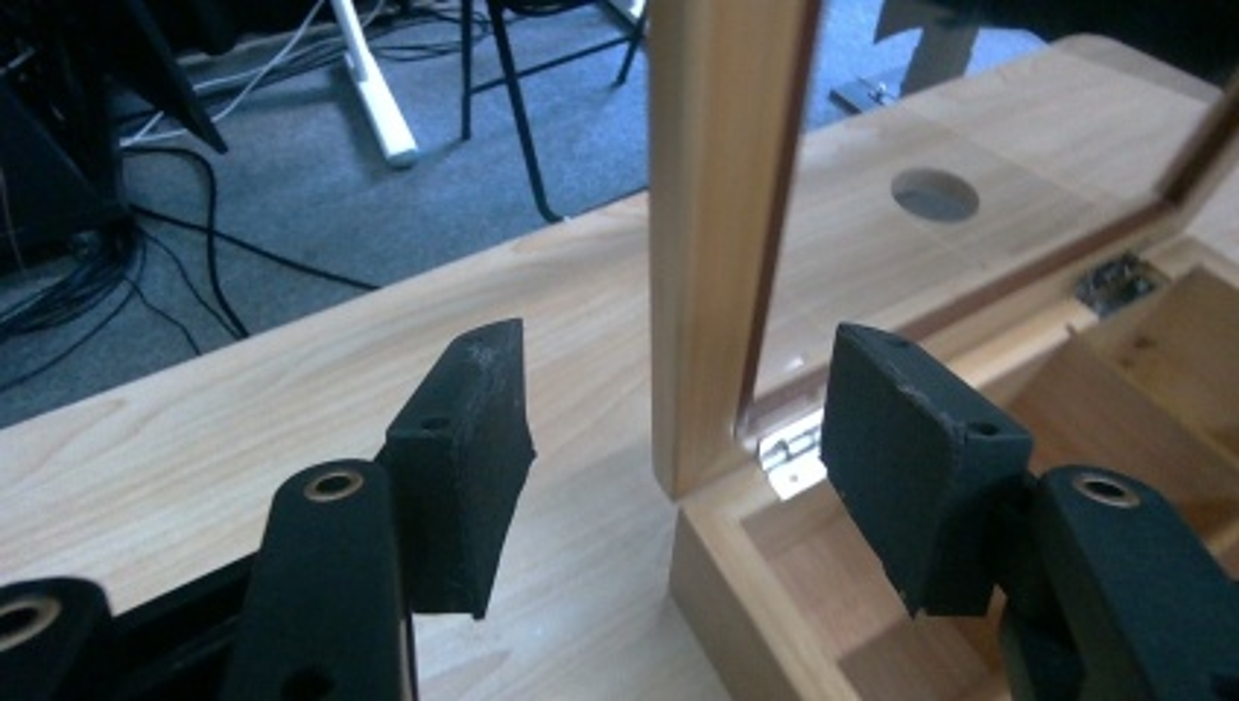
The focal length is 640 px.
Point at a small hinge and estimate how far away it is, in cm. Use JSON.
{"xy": [793, 468], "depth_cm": 18.5}
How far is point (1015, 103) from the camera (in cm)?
42.5
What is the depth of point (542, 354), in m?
0.30
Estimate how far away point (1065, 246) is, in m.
0.22
